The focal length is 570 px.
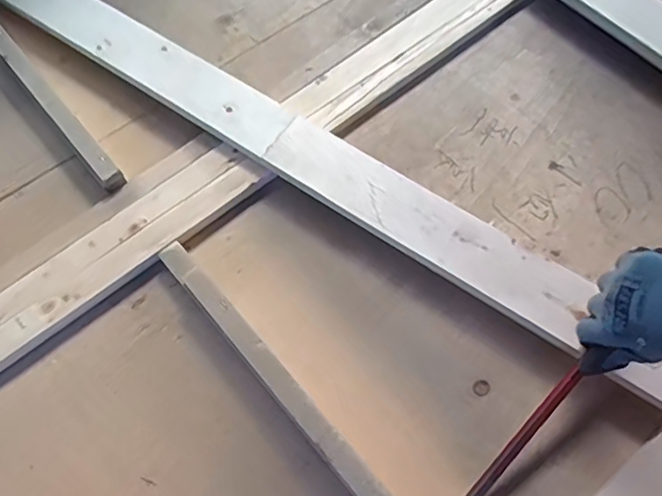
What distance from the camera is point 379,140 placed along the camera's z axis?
27.00 inches

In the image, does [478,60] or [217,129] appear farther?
[478,60]

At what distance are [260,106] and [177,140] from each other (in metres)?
0.112

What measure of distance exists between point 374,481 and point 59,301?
36.8 cm

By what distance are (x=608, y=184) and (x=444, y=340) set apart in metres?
0.263

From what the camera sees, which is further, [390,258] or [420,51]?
[420,51]

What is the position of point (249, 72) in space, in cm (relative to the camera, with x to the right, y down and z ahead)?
(-10.2, -21.6, 72.2)

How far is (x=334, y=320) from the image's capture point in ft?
1.920

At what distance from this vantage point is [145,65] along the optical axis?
0.694m

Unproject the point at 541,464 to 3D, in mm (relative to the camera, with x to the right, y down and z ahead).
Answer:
(195, 201, 521)

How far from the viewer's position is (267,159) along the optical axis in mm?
640

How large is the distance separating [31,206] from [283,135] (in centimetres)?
30.1

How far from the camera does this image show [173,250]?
599 mm

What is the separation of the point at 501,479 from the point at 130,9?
727mm

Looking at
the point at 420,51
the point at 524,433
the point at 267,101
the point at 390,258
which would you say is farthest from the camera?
the point at 420,51

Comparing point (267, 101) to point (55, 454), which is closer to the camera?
point (55, 454)

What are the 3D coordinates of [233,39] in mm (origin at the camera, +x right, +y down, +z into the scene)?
(-126, -265, 749)

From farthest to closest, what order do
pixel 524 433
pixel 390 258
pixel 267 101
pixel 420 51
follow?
pixel 420 51, pixel 267 101, pixel 390 258, pixel 524 433

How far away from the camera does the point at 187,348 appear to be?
0.574 metres

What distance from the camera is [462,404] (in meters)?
0.551

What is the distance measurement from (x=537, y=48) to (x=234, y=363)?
533mm

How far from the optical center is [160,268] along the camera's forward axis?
1.974 feet

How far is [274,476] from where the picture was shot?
514 millimetres
